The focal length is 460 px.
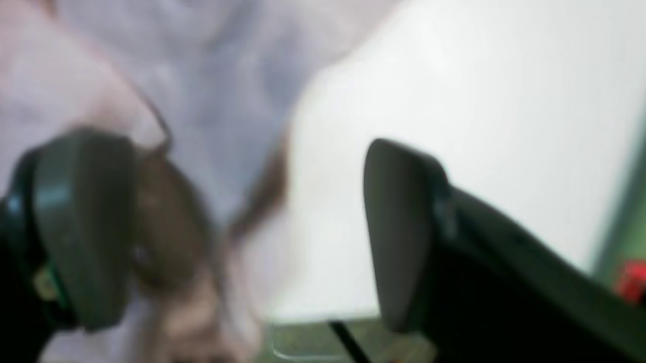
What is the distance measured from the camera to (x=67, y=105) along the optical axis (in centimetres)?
10.2

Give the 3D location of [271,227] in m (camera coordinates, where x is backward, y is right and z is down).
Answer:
(-0.150, -0.017, 0.015)

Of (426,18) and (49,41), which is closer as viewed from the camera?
(49,41)

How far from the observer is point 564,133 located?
0.611 ft

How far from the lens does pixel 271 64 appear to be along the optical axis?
0.128 meters

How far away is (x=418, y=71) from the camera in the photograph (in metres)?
0.155

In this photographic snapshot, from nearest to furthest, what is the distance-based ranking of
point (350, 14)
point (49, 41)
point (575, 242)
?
1. point (49, 41)
2. point (350, 14)
3. point (575, 242)

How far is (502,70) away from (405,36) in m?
0.039

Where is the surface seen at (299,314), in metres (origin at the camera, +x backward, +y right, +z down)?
(-0.165, -0.009, 0.048)

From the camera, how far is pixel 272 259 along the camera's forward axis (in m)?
0.154

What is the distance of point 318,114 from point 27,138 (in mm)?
82

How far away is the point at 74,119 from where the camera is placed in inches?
4.05

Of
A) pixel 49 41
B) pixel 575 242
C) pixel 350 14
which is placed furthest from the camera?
pixel 575 242

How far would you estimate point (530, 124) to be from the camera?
0.179m

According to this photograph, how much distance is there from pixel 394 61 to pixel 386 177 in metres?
0.068

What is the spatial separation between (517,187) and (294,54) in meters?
0.104

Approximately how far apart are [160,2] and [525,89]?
12.5cm

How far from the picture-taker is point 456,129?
0.168 meters

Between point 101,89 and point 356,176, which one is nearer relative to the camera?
point 101,89

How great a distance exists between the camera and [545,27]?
0.168 m

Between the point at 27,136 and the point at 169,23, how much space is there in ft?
0.142

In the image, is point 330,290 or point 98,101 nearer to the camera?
point 98,101

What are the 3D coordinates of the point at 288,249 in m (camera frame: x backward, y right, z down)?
(-0.156, -0.012, 0.023)
